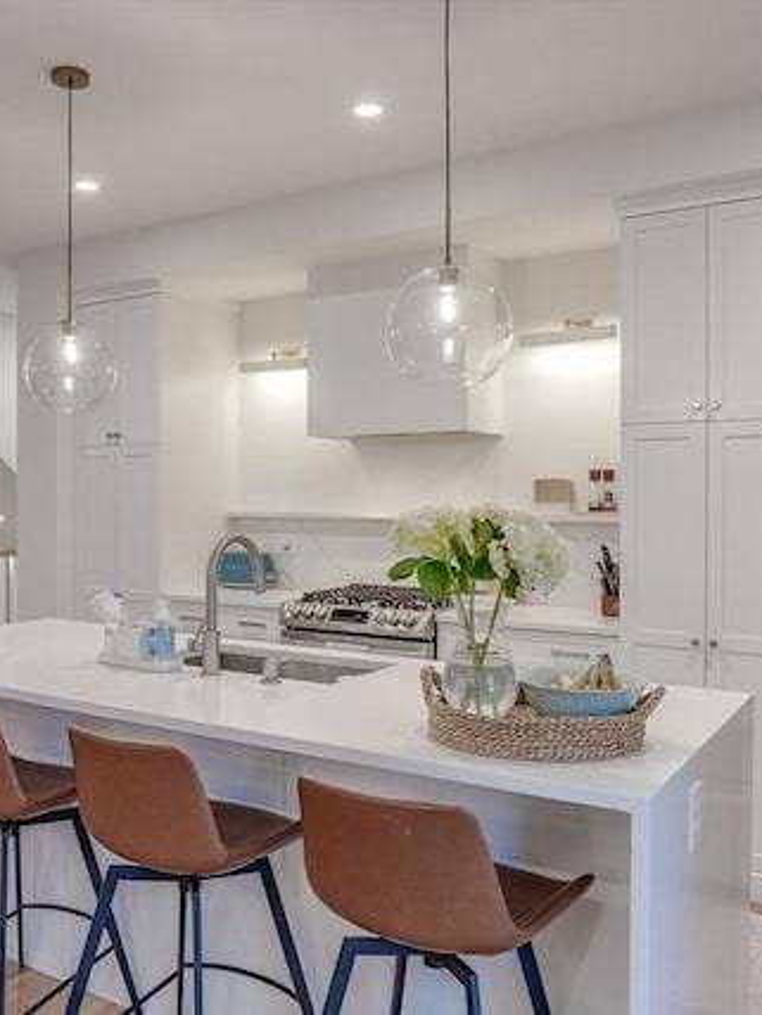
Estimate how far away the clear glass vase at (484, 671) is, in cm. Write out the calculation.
Edge pixels: (493, 640), (493, 717)
True size ≈ 15.5 cm
Size in the image = 717 - 640 = 77 px
Focal length ≈ 980 px
Depth = focal length × true size / size in the image = 980 × 15.5 / 77 = 197.3 cm
